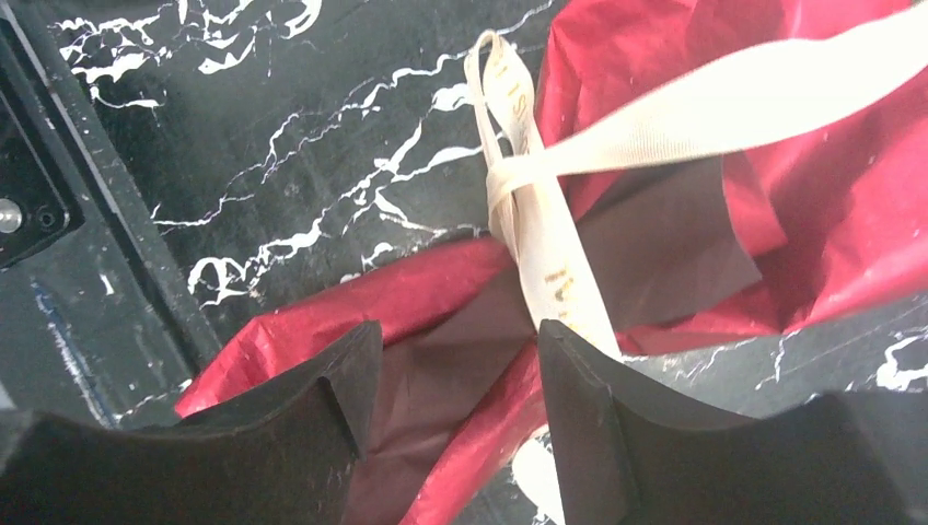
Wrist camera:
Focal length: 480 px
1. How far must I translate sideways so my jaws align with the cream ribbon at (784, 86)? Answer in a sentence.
It comes to 3.8 inches right.
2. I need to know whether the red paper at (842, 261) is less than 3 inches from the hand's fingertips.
No.
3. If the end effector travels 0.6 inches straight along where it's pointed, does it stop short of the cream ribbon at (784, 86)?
Yes.
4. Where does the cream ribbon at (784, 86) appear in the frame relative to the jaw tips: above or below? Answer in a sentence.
In the frame, the cream ribbon at (784, 86) is above the jaw tips.
